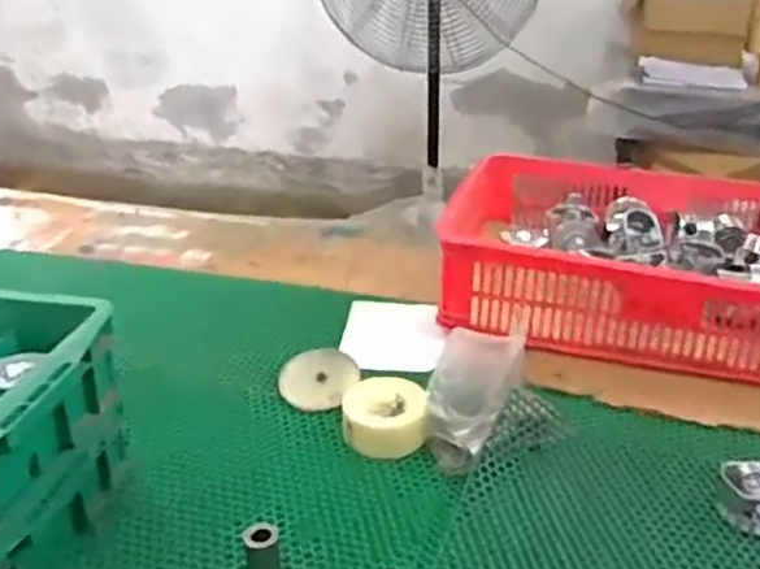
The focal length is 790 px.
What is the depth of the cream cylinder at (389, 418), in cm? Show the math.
Endpoints: (341, 418), (427, 418)
Physical span ≈ 9.8 cm
Span in the image = 427 - 341 = 86 px
Distance = focal length · physical span / span in the image = 790 · 9.8 / 86 = 90.0 cm
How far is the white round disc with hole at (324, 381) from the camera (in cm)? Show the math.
Endpoints: (277, 378), (361, 378)
Physical span ≈ 10.4 cm
Span in the image = 361 - 277 = 84 px
Distance = focal length · physical span / span in the image = 790 · 10.4 / 84 = 97.8 cm
